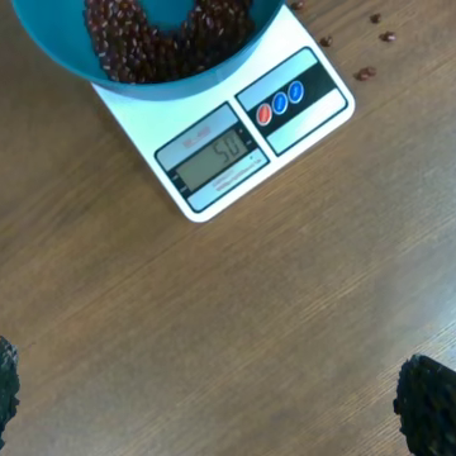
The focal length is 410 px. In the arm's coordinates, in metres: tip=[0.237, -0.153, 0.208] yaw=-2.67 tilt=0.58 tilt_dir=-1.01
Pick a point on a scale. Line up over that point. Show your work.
Scale: at (317, 120)
Going straight down, the gripper lands at: (228, 307)
Offset right in the picture ≈ 0.066 m
Offset up in the picture ≈ 0.139 m
Picture right, in the arm's axes = (cos(yaw), sin(yaw)) = (cos(-2.67), sin(-2.67)) = (-0.891, -0.454)
Picture up, in the arm's axes = (-sin(yaw), cos(yaw)) = (0.454, -0.891)
Move = offset right · picture right + offset up · picture up = 0.066 · (-0.891, -0.454) + 0.139 · (0.454, -0.891) = (0.004, -0.154) m
Target = tip + move = (0.237, -0.153) + (0.004, -0.154) = (0.241, -0.307) m
Distance to move = √(0.004² + (-0.154)²) = 0.154 m
Lined up to begin with (within 0.02 m)? 0.154 ≥ 0.02, so no
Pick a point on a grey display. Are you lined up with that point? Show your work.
Grey display: at (217, 155)
Going straight down, the gripper lands at: (228, 307)
Offset right in the picture ≈ -0.008 m
Offset up in the picture ≈ 0.112 m
Picture right, in the arm's axes = (cos(yaw), sin(yaw)) = (cos(-2.67), sin(-2.67)) = (-0.891, -0.454)
Picture up, in the arm's axes = (-sin(yaw), cos(yaw)) = (0.454, -0.891)
Move = offset right · picture right + offset up · picture up = -0.008 · (-0.891, -0.454) + 0.112 · (0.454, -0.891) = (0.058, -0.096) m
Target = tip + move = (0.237, -0.153) + (0.058, -0.096) = (0.295, -0.249) m
Distance to move = √(0.058² + (-0.096)²) = 0.112 m
Lined up (within 0.02 m)? 0.112 ≥ 0.02, so no
